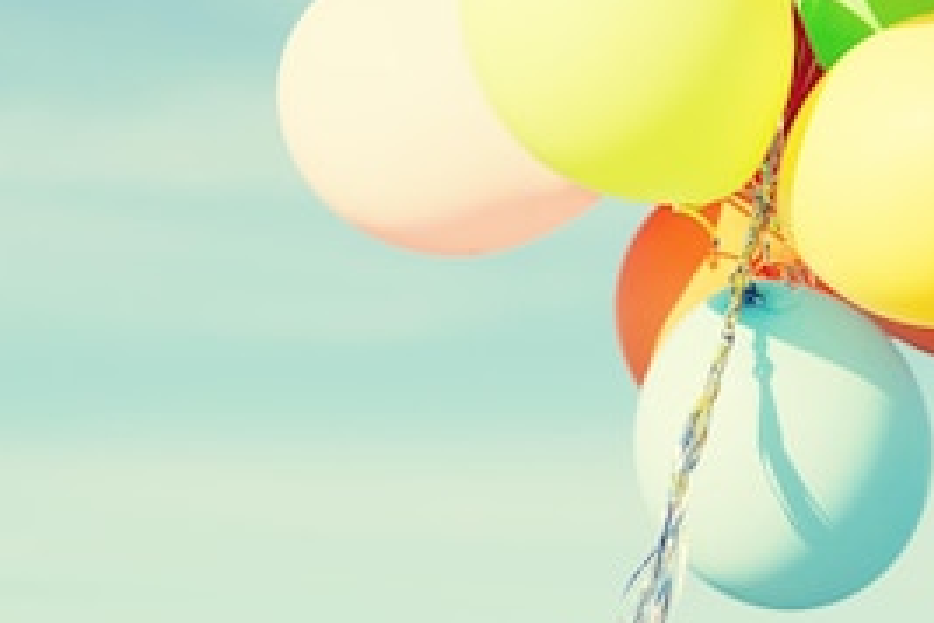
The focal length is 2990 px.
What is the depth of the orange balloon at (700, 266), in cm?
358.8
